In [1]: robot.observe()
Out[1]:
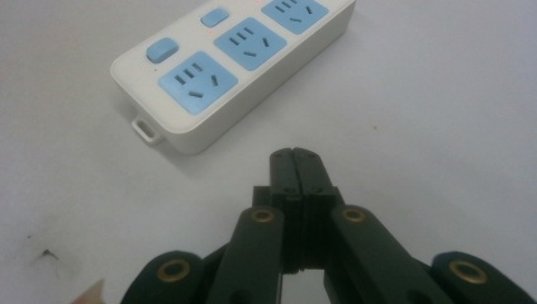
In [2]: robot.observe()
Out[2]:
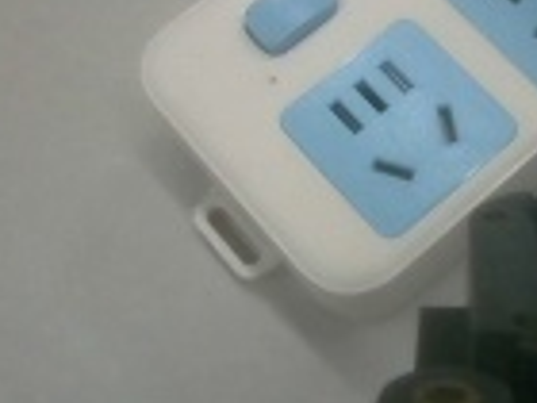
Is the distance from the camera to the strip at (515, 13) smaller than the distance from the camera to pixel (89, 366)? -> yes
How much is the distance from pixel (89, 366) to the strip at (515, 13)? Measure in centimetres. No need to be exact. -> 11 cm
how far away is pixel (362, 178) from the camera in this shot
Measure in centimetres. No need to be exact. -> 16 cm
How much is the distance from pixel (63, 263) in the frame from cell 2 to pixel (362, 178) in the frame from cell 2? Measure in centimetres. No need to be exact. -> 7 cm
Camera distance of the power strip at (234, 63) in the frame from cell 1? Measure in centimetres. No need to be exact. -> 16 cm
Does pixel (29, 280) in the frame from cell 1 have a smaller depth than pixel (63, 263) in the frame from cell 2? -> yes
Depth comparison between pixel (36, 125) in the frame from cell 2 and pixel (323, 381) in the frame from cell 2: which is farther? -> pixel (36, 125) in the frame from cell 2
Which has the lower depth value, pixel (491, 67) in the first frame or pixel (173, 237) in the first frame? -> pixel (173, 237) in the first frame
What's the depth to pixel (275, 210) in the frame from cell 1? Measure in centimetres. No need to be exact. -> 7 cm
